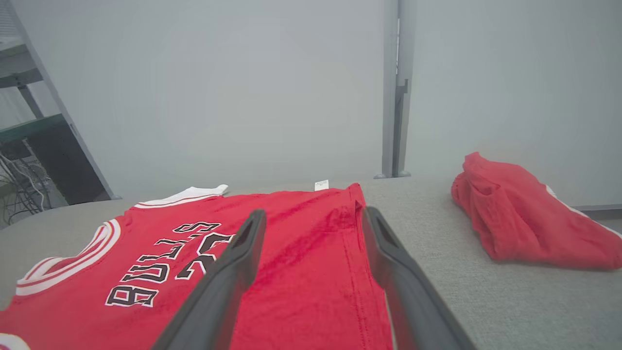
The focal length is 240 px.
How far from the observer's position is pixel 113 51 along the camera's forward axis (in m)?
0.623

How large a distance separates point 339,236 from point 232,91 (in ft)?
1.807

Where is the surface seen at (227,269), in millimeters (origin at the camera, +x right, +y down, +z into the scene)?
(-26, 24, 75)

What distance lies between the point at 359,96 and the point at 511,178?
435mm

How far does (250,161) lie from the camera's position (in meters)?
0.758

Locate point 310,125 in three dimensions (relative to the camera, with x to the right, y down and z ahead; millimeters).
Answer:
(3, -197, 687)

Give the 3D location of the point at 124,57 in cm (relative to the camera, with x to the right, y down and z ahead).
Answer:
(-49.7, -37.0, 62.8)

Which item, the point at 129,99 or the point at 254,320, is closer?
the point at 254,320

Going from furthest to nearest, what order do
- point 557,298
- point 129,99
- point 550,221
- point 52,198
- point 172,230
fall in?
point 52,198 → point 129,99 → point 172,230 → point 550,221 → point 557,298

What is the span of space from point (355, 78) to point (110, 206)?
0.638 metres

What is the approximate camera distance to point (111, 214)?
44.3cm

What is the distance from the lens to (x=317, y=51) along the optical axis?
1.943ft

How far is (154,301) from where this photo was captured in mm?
240

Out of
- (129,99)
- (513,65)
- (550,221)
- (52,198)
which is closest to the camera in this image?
(550,221)

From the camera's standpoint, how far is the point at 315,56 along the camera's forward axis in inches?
23.54

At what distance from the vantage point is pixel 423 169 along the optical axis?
734mm

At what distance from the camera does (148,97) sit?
681mm

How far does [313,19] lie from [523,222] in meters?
0.585

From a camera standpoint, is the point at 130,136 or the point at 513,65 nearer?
the point at 513,65

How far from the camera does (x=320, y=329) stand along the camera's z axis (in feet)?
0.657

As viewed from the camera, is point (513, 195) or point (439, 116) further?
point (439, 116)

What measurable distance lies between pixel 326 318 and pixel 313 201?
20.1cm

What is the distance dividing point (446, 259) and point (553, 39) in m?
0.671
